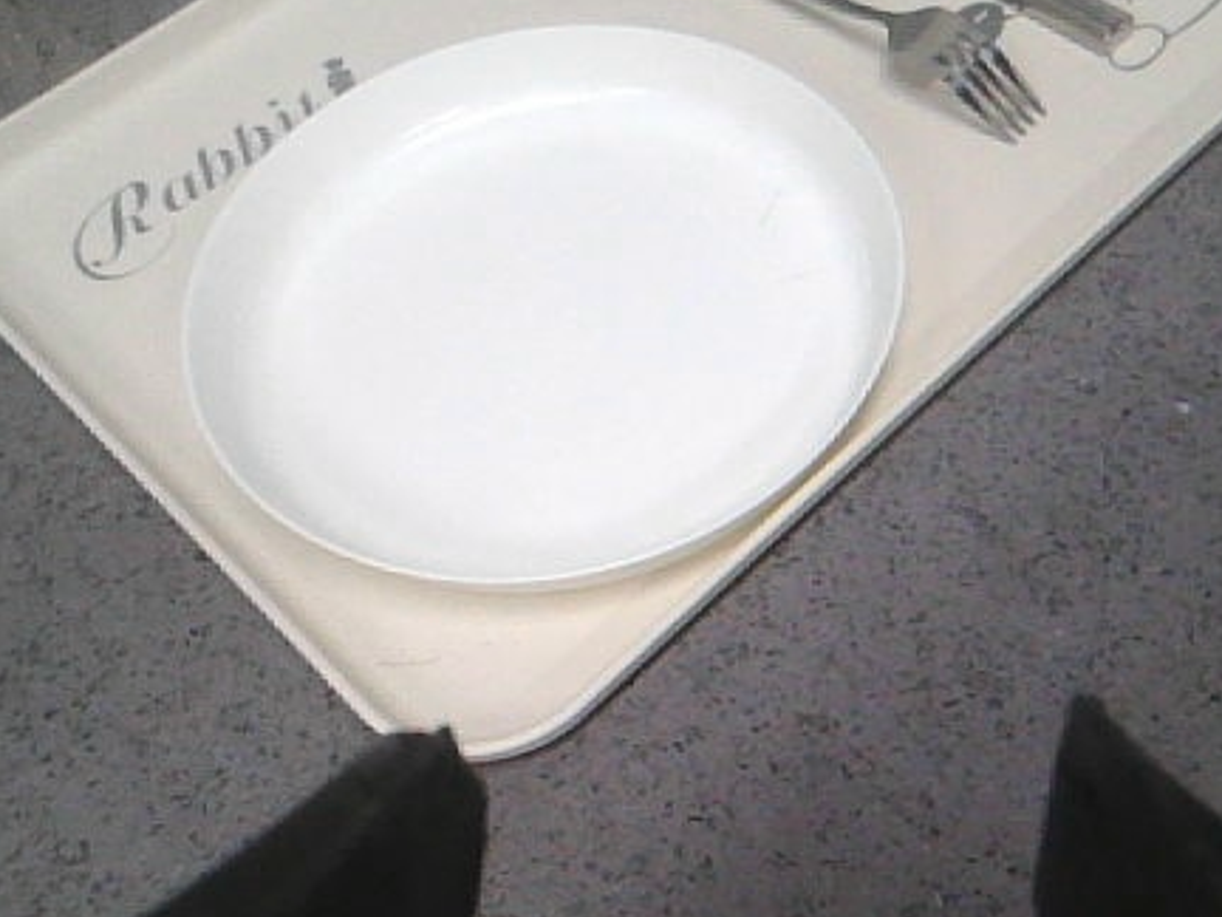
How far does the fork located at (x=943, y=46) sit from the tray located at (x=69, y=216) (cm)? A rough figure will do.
roughly 26 cm
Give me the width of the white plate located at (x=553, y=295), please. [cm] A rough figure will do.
roughly 18 cm
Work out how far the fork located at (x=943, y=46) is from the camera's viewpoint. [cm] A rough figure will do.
roughly 40 cm
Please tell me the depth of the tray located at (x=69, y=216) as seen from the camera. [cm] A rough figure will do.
roughly 40 cm
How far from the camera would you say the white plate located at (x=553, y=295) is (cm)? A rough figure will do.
roughly 37 cm
